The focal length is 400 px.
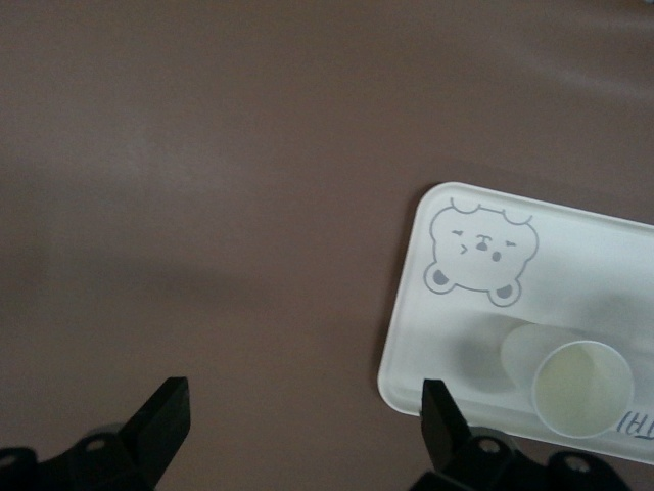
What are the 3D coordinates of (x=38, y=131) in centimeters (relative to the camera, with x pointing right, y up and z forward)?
(-27.3, 11.1, 36.7)

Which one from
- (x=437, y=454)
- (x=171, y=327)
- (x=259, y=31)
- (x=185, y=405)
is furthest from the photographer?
(x=171, y=327)

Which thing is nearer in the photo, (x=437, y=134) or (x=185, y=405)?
(x=185, y=405)

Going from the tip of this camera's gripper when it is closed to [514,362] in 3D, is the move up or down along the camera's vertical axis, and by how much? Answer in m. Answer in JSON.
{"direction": "down", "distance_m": 0.035}

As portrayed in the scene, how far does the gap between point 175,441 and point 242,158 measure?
276 millimetres

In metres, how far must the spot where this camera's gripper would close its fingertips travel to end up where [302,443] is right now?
0.260

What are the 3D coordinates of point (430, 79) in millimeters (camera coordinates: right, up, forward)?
(92, 156, 360)

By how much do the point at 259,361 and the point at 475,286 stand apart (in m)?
0.219

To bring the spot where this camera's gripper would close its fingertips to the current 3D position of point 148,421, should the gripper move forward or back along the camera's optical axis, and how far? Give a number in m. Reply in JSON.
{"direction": "back", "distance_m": 0.044}

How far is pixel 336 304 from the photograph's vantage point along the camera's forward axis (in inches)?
14.88

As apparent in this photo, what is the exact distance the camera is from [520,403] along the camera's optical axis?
1.258 ft

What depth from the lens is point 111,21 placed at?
358 millimetres

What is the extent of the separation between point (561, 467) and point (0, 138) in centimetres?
48.2

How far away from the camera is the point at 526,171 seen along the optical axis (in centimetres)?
36.7

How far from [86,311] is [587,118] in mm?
507

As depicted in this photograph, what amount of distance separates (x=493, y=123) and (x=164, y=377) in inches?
15.58

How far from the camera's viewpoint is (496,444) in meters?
0.105

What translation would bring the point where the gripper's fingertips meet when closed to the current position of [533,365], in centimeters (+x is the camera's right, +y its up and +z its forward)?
(16.8, -2.7, 14.0)

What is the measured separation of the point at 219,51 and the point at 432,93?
19.9cm

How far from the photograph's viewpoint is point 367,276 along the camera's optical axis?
1.232 ft

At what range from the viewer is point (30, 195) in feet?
1.221

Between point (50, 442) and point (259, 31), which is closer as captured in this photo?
point (259, 31)

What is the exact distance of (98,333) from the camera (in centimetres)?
38.2

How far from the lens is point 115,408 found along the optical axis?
0.388 metres

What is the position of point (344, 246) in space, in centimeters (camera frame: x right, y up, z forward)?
(1.4, 0.4, 37.3)

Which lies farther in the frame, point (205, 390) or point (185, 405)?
point (205, 390)

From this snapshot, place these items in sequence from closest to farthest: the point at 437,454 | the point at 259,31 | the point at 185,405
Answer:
1. the point at 437,454
2. the point at 185,405
3. the point at 259,31
